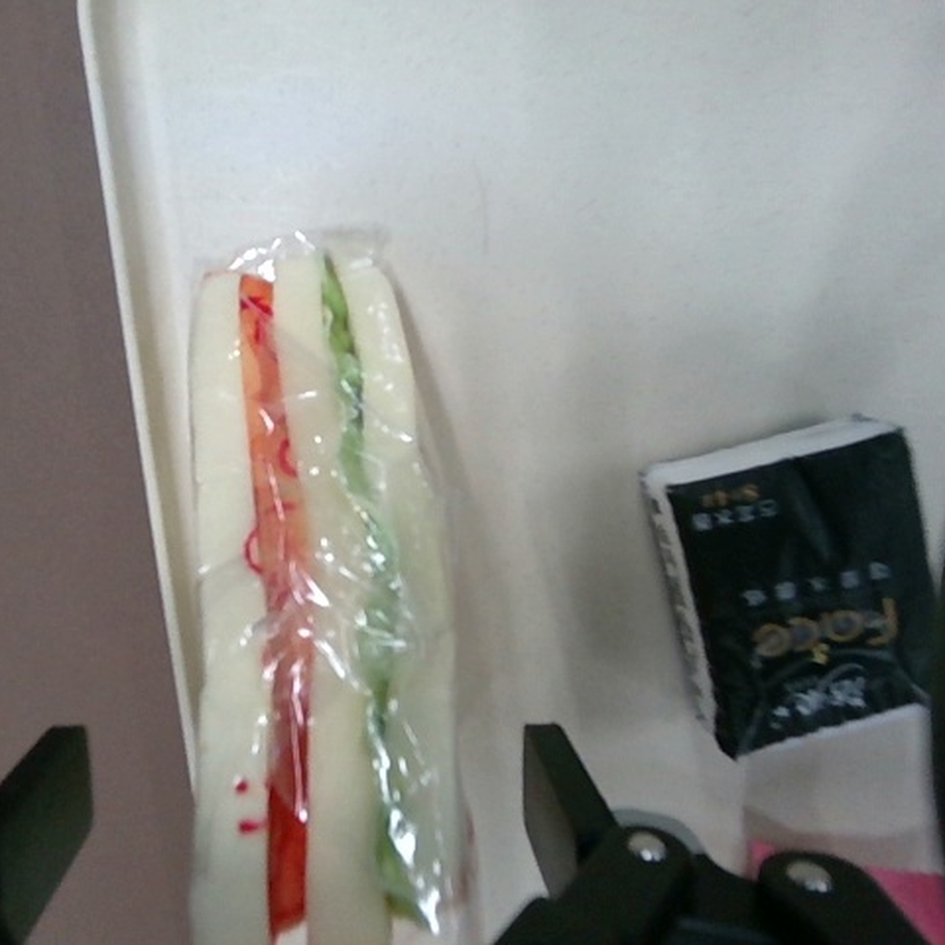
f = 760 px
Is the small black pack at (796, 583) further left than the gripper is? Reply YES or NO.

NO

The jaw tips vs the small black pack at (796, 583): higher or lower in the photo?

lower

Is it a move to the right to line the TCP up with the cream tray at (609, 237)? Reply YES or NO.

YES

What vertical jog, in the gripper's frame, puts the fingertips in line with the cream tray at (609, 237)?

up: 10.6 cm

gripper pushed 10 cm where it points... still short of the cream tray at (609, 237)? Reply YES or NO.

NO

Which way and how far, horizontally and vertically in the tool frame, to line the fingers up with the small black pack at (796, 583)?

right: 10.7 cm, up: 2.7 cm

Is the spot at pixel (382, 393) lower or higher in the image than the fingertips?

higher

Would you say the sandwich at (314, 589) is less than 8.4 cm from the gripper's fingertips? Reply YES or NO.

YES

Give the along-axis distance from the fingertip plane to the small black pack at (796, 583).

about 1.8 cm

